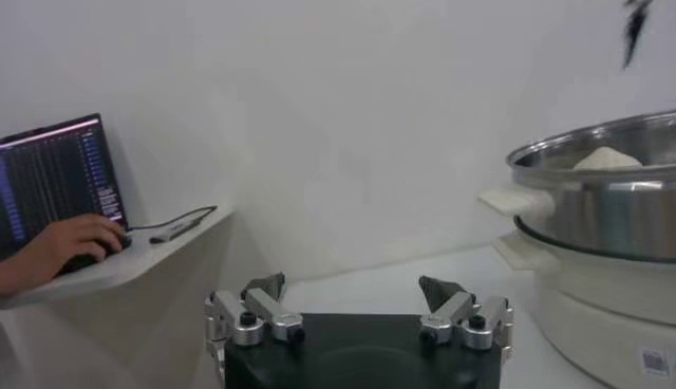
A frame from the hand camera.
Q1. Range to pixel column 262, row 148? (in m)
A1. 0.724

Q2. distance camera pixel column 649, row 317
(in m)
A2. 0.278

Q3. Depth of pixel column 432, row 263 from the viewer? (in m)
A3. 0.683

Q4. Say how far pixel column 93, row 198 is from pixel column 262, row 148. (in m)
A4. 0.394

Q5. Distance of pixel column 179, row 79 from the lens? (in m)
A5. 0.714

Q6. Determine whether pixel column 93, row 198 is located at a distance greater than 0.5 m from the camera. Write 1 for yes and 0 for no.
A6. 1

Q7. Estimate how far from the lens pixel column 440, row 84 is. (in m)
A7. 0.660

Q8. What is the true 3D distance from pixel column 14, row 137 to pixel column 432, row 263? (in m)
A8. 0.935

